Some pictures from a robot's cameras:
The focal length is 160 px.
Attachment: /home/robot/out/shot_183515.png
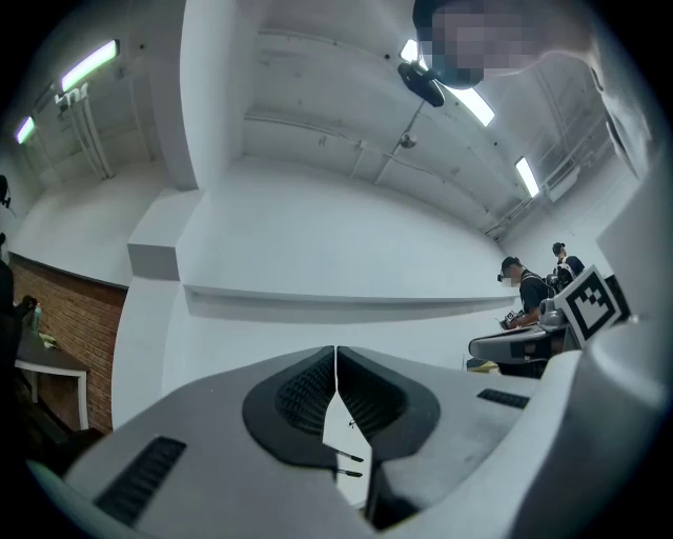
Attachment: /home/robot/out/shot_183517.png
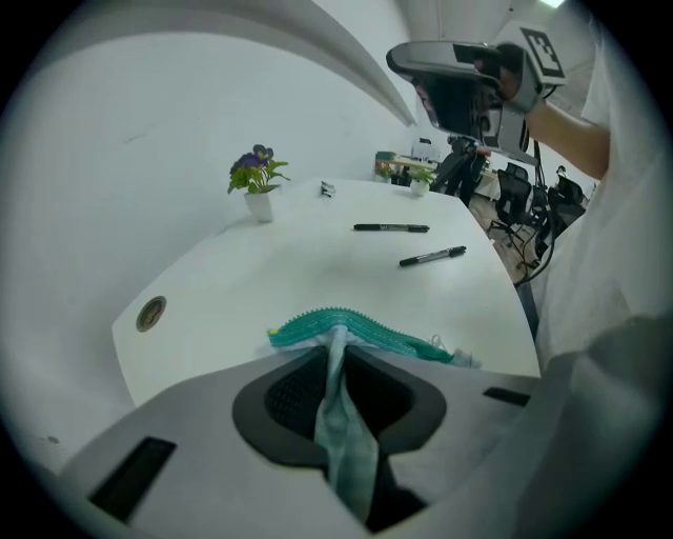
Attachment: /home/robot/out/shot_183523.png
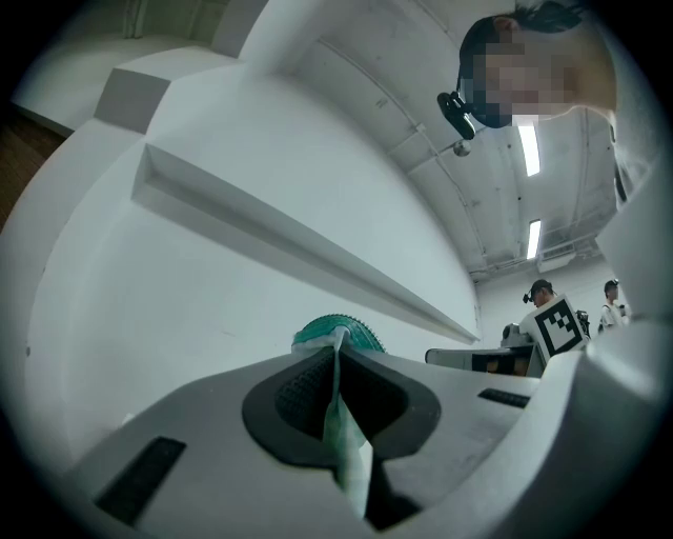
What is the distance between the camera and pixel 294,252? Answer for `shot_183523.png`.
0.72 m

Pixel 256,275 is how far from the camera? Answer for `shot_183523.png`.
0.59 m

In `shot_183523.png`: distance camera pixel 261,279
0.60 m

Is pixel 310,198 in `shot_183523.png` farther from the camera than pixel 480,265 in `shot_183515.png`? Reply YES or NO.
NO

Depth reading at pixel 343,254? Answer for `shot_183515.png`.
1.25 m

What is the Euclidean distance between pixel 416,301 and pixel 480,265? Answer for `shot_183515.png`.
1.81 m

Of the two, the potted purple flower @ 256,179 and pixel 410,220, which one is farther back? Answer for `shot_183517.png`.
pixel 410,220

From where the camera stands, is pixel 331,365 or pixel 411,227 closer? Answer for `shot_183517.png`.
pixel 331,365

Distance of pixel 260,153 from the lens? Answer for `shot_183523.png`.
0.55 m

